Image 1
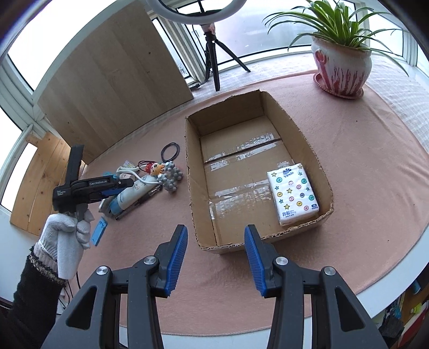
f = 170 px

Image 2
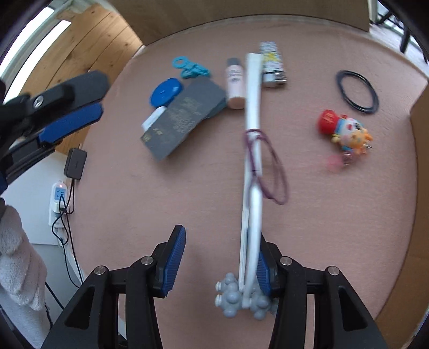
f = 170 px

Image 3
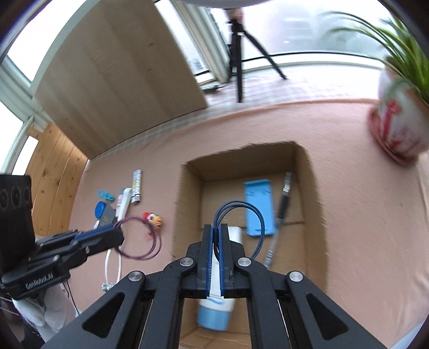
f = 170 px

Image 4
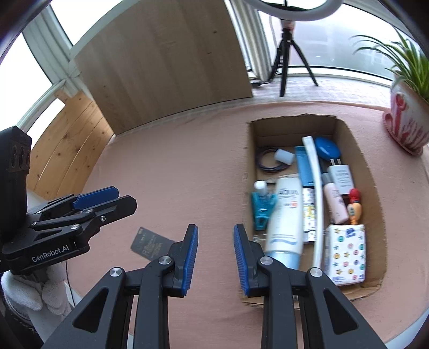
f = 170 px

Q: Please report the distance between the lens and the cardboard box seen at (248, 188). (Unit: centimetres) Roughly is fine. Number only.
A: 20
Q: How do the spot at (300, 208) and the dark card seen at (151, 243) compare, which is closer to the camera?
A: spot at (300, 208)
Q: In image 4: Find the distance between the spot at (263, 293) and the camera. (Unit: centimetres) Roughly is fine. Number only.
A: 6
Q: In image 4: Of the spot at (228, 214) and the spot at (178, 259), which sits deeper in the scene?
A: spot at (228, 214)
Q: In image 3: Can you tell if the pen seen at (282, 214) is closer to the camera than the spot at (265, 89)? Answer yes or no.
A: yes
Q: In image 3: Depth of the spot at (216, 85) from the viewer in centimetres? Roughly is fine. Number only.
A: 39
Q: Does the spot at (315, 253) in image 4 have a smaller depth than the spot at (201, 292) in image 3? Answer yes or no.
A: no
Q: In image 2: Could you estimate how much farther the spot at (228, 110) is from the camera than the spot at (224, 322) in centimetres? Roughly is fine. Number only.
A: 4
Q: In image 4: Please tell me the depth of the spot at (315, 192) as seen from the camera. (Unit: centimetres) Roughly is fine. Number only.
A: 19
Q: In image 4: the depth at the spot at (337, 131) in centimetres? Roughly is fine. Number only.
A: 22
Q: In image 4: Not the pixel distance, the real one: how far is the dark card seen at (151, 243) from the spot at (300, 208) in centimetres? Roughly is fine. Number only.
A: 24
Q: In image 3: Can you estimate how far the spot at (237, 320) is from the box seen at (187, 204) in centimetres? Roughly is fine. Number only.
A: 18
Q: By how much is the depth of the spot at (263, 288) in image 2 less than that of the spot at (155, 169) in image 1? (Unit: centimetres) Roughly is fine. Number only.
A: 25
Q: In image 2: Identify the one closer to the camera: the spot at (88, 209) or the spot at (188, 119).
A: spot at (188, 119)
